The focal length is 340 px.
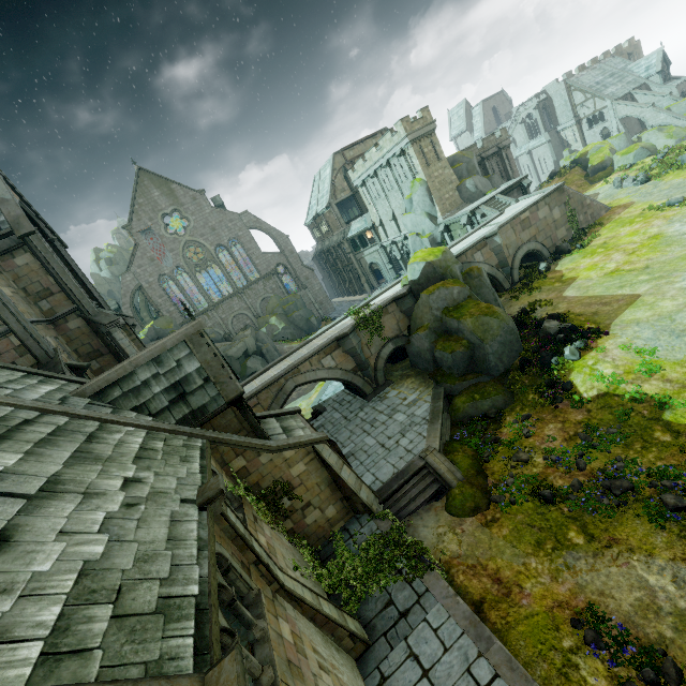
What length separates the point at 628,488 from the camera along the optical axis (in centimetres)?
1116

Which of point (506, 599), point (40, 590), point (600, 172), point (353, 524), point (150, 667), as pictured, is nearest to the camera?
point (150, 667)

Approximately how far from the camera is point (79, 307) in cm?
1712

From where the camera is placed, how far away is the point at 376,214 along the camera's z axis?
47.5 metres

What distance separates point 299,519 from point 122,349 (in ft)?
40.8

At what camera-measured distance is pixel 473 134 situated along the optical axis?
73.9 m

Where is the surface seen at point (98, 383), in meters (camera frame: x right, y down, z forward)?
(-9.03, 1.48, 12.64)

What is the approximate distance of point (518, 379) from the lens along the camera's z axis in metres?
18.1

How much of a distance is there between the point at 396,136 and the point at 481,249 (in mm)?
18438

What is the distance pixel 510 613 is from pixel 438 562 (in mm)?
2778

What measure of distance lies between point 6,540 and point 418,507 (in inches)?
520

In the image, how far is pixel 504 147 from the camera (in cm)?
4241

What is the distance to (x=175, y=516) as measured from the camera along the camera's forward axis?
724 cm

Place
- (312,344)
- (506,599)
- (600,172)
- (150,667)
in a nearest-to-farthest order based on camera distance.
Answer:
1. (150,667)
2. (506,599)
3. (312,344)
4. (600,172)

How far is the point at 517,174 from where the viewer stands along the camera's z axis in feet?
146

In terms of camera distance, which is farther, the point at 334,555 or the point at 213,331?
the point at 213,331

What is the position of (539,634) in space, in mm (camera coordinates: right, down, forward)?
(5094, 7537, 8883)

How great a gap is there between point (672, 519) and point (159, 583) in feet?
43.5

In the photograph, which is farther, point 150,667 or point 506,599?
point 506,599

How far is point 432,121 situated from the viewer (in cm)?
3594

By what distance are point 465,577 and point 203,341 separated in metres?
12.5

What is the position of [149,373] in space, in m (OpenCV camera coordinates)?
(-7.40, 1.17, 13.12)

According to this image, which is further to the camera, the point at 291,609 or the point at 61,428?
the point at 61,428
